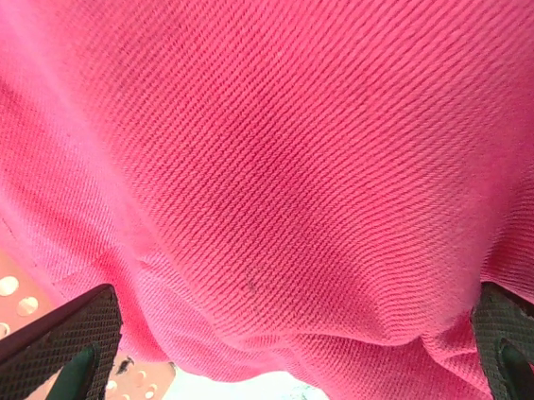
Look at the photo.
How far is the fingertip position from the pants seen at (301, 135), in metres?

about 0.046m

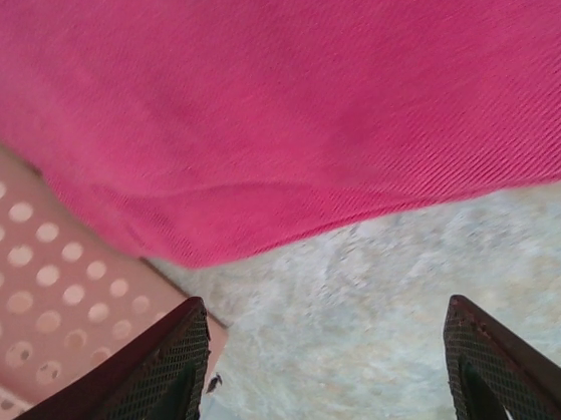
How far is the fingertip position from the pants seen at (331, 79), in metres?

about 0.064m

